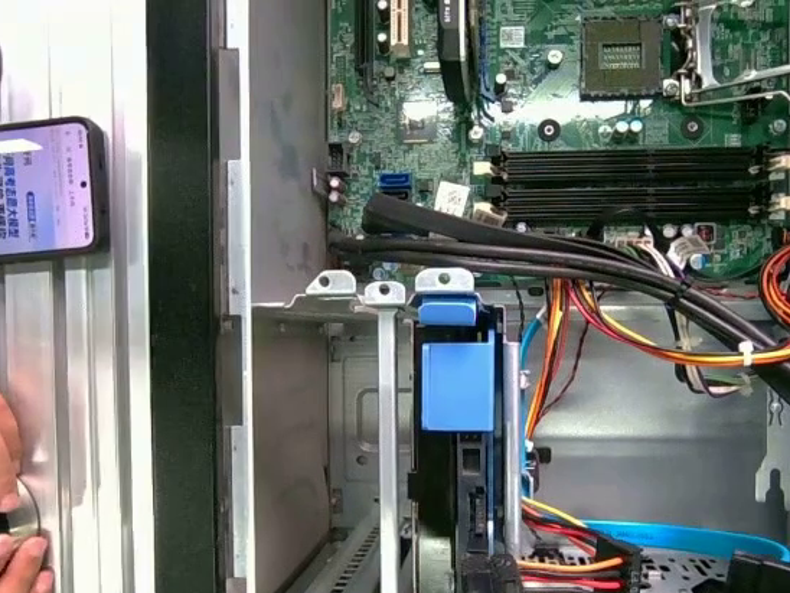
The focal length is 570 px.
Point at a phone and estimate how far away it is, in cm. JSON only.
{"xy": [49, 162], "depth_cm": 32.9}
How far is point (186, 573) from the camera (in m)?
0.159
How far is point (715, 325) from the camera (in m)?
0.234
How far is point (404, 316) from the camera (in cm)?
18.3
